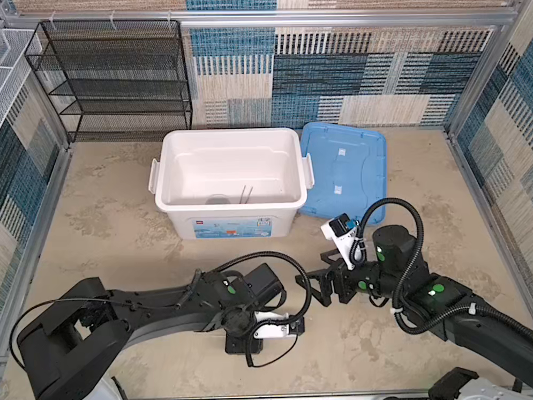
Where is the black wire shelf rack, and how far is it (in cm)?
(101, 78), 111.7 cm
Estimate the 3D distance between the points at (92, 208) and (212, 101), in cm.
44.7
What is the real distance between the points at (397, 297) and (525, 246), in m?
0.577
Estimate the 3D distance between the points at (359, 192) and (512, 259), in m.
0.404
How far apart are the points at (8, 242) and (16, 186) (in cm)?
13.8
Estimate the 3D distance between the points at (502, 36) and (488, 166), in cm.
34.1
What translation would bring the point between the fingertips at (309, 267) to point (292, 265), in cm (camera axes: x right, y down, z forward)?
-4.5, -2.4, -9.2
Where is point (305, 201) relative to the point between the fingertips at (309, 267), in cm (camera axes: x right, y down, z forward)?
0.2, -12.5, 6.1
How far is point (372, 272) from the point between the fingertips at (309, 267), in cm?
14.3
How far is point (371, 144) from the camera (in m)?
1.201
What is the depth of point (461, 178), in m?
1.133
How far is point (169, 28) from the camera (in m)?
0.959
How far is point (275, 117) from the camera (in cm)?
124.9
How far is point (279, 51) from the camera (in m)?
1.081
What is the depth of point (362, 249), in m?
0.719
